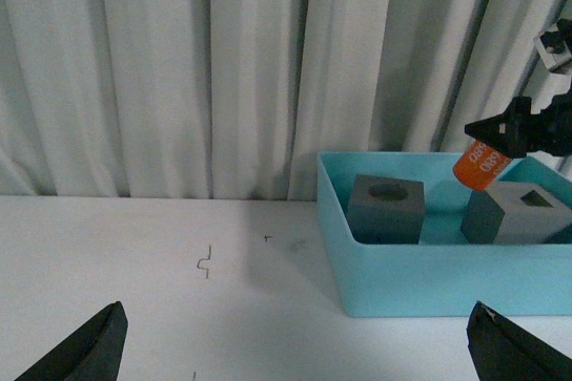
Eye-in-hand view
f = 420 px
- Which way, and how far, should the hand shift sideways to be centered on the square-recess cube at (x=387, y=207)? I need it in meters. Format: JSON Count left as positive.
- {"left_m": -0.155}
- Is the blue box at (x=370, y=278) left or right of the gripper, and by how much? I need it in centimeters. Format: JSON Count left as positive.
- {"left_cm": -11.3}
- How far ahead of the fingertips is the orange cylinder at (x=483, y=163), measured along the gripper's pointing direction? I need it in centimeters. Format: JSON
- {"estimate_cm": 30.8}
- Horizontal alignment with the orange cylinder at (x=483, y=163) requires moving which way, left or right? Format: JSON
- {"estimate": "right"}
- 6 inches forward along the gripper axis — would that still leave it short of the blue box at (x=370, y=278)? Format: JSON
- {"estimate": true}
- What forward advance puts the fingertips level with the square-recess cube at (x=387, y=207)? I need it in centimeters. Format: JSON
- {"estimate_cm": 36.1}
